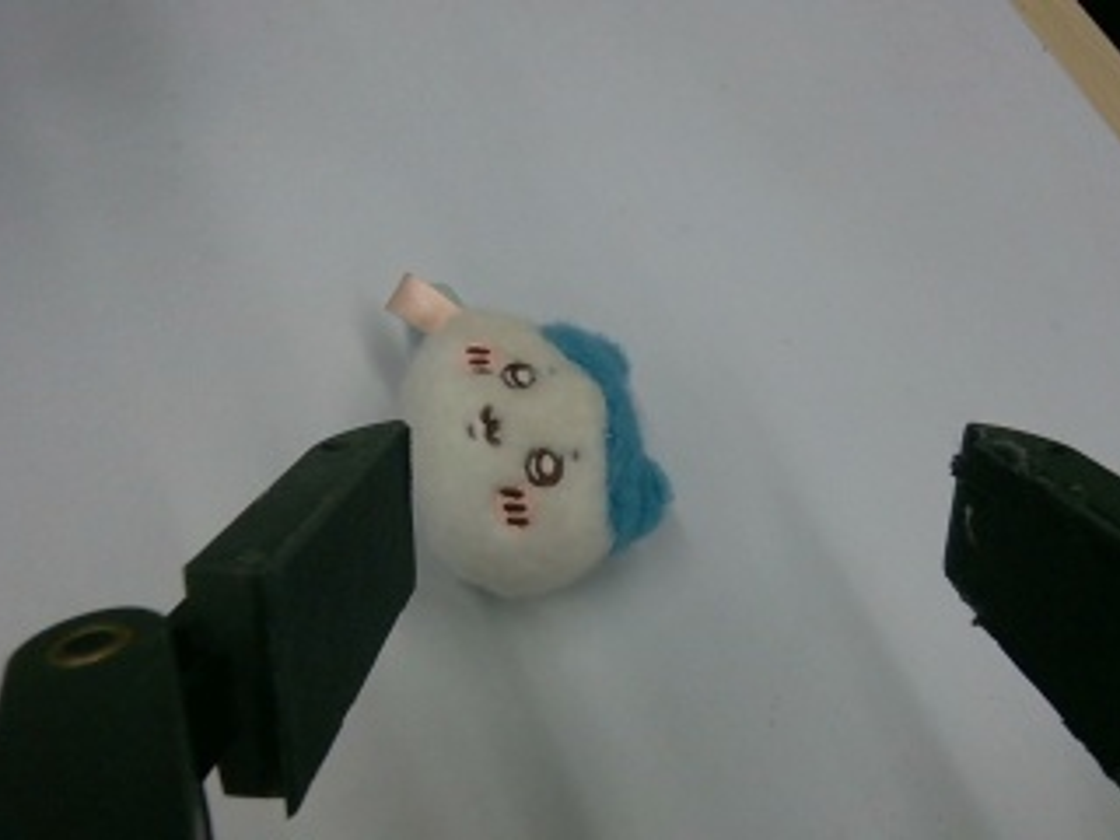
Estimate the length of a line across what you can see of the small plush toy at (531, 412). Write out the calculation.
Actual size ≈ 5.8 cm
Endpoints: (520, 320), (553, 584)
Size in pixels = √((553 - 520)² + (584 - 320)²) = 266 px
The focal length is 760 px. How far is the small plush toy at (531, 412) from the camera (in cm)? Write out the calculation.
Depth = focal length · actual size / size in pixels = 760 · 5.8 / 266 = 16.6 cm
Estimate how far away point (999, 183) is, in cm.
29.4
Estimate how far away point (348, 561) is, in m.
0.08
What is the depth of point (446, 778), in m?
0.15
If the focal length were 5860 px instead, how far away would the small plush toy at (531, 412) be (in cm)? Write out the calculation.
Depth = focal length · actual size / size in pixels = 5860 · 5.8 / 266 = 127.8 cm
